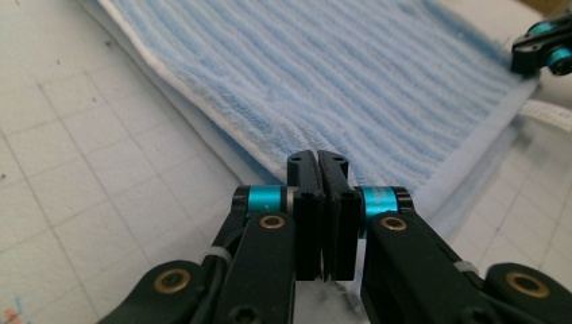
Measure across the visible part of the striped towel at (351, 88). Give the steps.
Actual size ~ 24.8 cm
Edge pixels: (123, 30), (503, 127)
Size in the image = sqrt((503 - 123)**2 + (127 - 30)**2) = 392 px
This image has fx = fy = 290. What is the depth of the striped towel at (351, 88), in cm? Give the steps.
Depth = focal length * actual size / size in the image = 290 * 24.8 / 392 = 18.3 cm
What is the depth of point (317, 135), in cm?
15.1
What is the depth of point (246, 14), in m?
0.203
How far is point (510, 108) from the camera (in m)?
0.214
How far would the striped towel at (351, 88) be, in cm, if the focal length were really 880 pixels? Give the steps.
Depth = focal length * actual size / size in the image = 880 * 24.8 / 392 = 55.7 cm
